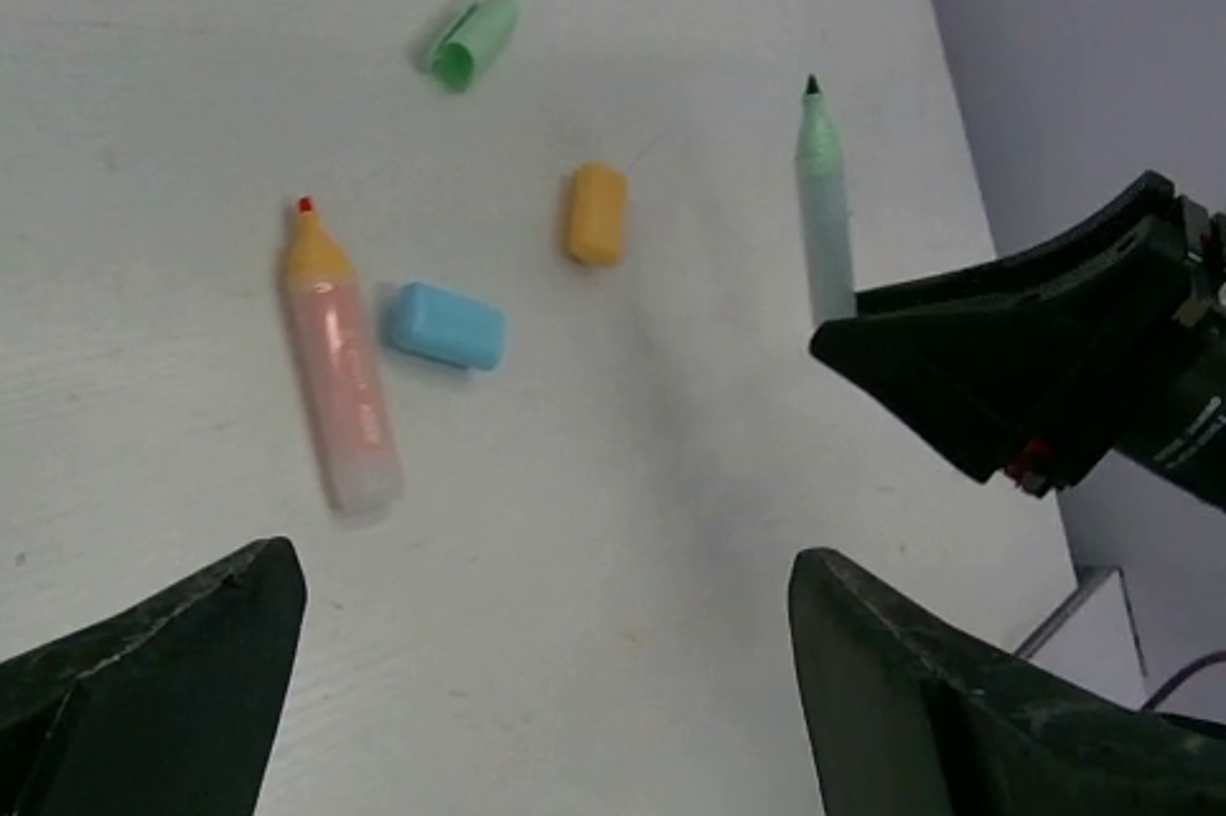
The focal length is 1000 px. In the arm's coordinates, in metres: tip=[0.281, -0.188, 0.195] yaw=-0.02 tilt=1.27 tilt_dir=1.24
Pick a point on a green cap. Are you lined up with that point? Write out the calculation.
Green cap: pixel (484, 24)
Spot straight below the gripper: (109, 629)
Error right in the image ~ 0.097 m
Error up in the image ~ 0.229 m
Image right, in the arm's axes = (cos(yaw), sin(yaw)) = (cos(-0.02), sin(-0.02)) = (1.000, -0.020)
Image up, in the arm's axes = (-sin(yaw), cos(yaw)) = (0.020, 1.000)
Move = error right * image right + error up * image up = 0.097 * (1.000, -0.020) + 0.229 * (0.020, 1.000) = (0.102, 0.227) m
New position = tip + move = (0.281, -0.188) + (0.102, 0.227) = (0.383, 0.039) m
Length of the move = sqrt(0.102**2 + 0.227**2) = 0.249 m
Lined up (within 0.02 m)? 0.249 >= 0.02, so no
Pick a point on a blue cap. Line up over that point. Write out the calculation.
Blue cap: pixel (433, 324)
Spot straight below the gripper: (109, 629)
Error right in the image ~ 0.087 m
Error up in the image ~ 0.108 m
Image right, in the arm's axes = (cos(yaw), sin(yaw)) = (cos(-0.02), sin(-0.02)) = (1.000, -0.020)
Image up, in the arm's axes = (-sin(yaw), cos(yaw)) = (0.020, 1.000)
Move = error right * image right + error up * image up = 0.087 * (1.000, -0.020) + 0.108 * (0.020, 1.000) = (0.089, 0.106) m
New position = tip + move = (0.281, -0.188) + (0.089, 0.106) = (0.370, -0.082) m
Length of the move = sqrt(0.089**2 + 0.106**2) = 0.138 m
Lined up to begin with (within 0.02 m)? 0.138 >= 0.02, so no
